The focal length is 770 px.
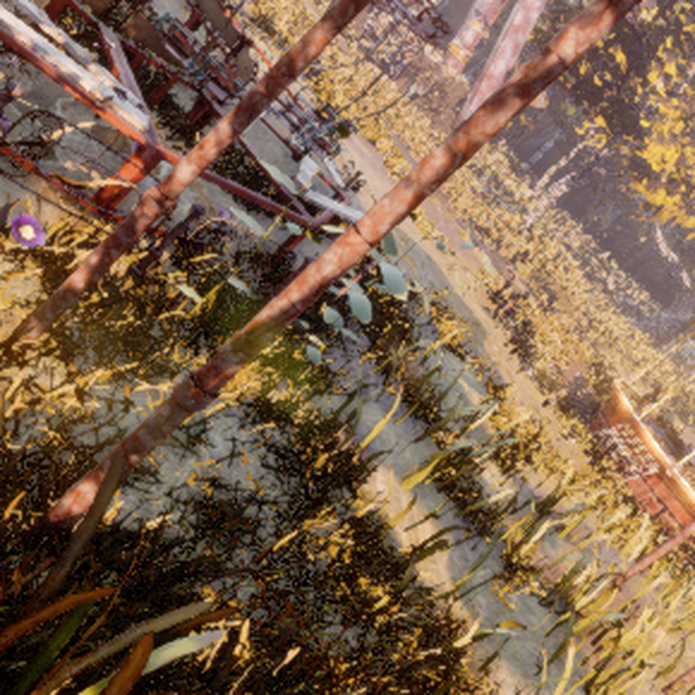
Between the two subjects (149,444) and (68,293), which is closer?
(149,444)

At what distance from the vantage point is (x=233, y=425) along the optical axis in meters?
7.87

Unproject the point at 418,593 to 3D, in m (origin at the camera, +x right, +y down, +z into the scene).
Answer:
(0.77, 2.55, 7.87)

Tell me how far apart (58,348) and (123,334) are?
1006mm

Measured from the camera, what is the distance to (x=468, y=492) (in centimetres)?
1092

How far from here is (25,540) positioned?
15.6ft

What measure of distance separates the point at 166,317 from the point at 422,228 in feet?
48.7

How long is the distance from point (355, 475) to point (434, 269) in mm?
12927

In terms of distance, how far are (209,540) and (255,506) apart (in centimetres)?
70

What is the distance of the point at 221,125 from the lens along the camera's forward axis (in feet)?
19.0

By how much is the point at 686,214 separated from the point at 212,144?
133ft

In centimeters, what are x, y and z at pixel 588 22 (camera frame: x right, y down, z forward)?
(117, -156, 358)

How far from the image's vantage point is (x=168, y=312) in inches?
359

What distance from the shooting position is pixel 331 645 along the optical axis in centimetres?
653

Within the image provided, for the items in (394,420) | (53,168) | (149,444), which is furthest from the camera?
(394,420)

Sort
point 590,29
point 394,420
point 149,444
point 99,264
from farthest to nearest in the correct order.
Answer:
point 394,420 → point 99,264 → point 149,444 → point 590,29

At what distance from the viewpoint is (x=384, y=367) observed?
40.7 ft

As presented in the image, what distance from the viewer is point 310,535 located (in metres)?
7.73

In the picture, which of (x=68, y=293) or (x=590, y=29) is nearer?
(x=590, y=29)

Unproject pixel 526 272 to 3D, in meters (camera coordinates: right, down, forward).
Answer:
(9.90, -4.09, 40.95)

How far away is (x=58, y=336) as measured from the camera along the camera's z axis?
6941 mm

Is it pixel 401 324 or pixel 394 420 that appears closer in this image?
pixel 394 420

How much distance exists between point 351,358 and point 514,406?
561 centimetres
